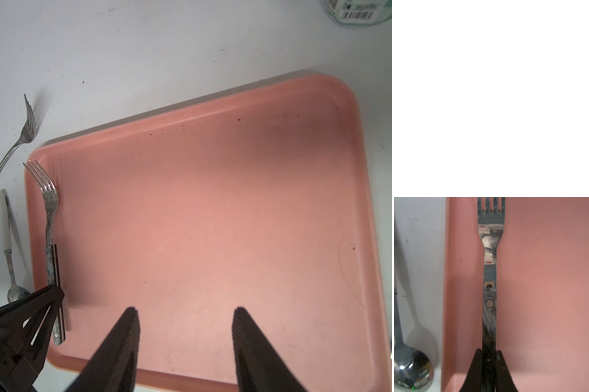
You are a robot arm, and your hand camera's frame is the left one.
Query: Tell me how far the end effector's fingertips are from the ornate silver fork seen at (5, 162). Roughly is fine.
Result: Approx. 37 centimetres.
